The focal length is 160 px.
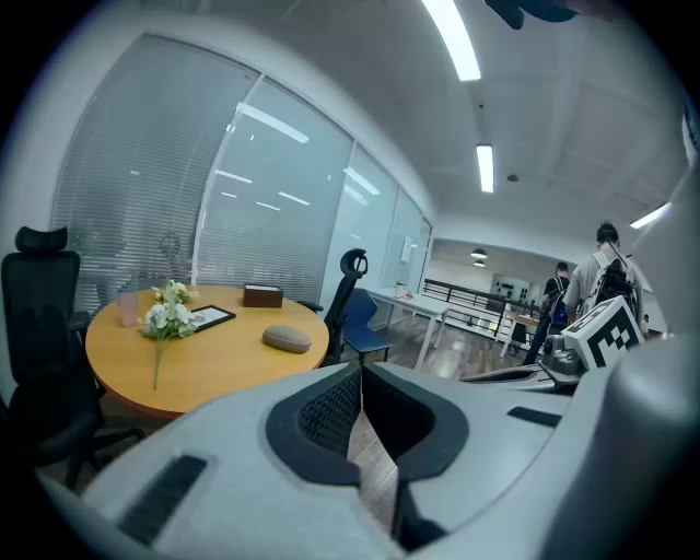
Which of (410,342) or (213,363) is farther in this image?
(410,342)

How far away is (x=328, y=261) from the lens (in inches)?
64.59

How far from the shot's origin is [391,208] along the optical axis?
2.25m

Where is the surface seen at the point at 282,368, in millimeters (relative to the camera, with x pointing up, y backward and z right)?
(-243, -406, -201)

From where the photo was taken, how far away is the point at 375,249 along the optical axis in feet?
7.17

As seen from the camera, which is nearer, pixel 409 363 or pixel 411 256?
pixel 409 363

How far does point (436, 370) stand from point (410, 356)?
388 mm

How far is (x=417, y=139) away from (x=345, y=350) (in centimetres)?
332.0

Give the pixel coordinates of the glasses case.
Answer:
(287, 339)

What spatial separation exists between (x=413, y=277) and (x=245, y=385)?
11.592 ft

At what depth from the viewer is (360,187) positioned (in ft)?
5.65

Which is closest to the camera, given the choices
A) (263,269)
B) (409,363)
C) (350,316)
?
(263,269)

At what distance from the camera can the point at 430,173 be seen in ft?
9.38

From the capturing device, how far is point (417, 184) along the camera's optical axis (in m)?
2.67

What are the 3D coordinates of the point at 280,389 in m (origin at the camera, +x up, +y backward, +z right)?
(-0.053, -0.067, -0.036)

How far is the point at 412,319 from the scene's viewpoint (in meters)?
3.63

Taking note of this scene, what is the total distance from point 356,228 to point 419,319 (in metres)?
2.83

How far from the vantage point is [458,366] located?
5.961 ft
